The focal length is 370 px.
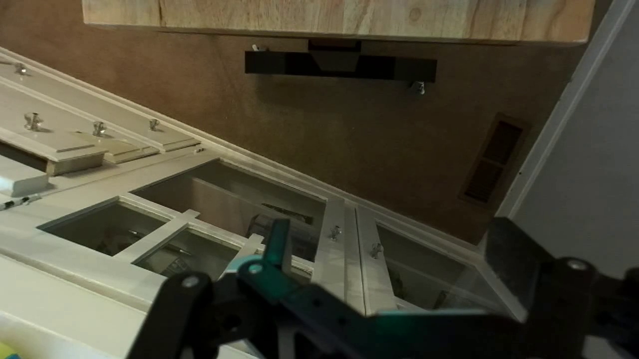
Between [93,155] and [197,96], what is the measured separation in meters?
0.69

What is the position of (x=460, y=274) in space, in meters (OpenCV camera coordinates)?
(0.461, 0.310, 1.226)

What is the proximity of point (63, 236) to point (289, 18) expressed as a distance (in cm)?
43.7

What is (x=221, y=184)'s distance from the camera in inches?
45.40

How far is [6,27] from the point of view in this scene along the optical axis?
133.9 centimetres

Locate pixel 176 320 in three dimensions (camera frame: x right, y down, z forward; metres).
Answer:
(-0.037, 0.035, 0.092)

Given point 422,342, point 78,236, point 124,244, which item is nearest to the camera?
point 422,342

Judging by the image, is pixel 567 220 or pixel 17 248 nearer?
pixel 17 248

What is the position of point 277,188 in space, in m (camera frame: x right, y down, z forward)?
(-0.149, 0.021, 1.212)

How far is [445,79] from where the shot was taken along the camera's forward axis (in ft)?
4.24

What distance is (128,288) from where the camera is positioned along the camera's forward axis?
42.7 centimetres

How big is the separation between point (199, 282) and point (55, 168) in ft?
2.21

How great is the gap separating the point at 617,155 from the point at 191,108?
4.441ft

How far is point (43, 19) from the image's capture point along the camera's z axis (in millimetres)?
1326

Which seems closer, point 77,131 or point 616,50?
point 77,131

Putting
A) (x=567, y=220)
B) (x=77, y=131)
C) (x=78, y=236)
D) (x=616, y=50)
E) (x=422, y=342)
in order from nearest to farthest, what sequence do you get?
(x=422, y=342)
(x=78, y=236)
(x=77, y=131)
(x=567, y=220)
(x=616, y=50)

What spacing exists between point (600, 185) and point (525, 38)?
0.82 m

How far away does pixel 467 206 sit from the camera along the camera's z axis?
1413 mm

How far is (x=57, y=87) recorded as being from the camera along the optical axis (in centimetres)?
118.8

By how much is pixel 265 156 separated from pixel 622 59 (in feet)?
3.95

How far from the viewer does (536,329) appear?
8.0cm

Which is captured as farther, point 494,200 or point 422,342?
point 494,200

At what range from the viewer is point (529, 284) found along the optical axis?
0.415ft
